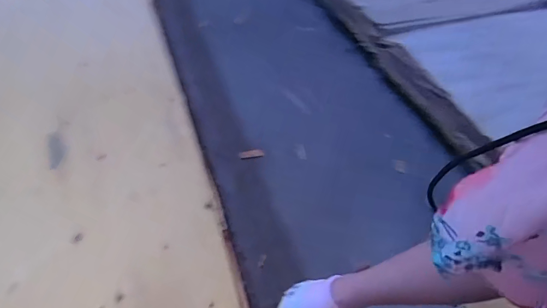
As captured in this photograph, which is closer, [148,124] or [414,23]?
[148,124]

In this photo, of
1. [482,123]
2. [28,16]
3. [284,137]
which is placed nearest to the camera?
[28,16]

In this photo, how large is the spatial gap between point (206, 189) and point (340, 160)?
1493 mm

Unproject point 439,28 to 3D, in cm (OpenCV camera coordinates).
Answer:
(96.2, -73.1, 220.0)

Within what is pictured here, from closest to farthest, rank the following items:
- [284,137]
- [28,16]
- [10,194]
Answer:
1. [10,194]
2. [28,16]
3. [284,137]

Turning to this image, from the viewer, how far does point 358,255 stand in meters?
2.311

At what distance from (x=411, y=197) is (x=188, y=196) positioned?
166.2 centimetres

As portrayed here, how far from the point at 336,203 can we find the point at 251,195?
0.517 meters

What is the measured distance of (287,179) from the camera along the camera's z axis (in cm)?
216.7

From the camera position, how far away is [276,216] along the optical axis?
7.227 ft

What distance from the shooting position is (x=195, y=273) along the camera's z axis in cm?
63.9

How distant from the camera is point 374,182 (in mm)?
2111

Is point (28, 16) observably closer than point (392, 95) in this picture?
Yes

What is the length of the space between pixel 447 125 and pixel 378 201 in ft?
1.902

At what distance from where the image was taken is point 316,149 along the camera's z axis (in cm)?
210.5

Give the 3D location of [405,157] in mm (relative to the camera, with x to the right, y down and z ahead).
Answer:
(674, 16, 1933)

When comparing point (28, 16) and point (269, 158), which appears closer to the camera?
point (28, 16)

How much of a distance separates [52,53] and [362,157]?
5.079 feet

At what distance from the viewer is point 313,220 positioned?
2250mm

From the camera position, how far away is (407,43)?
211.1 cm

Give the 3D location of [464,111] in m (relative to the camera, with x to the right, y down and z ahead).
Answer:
(0.924, -0.205, 1.848)

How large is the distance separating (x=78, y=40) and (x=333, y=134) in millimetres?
1337

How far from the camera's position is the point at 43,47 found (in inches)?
48.79
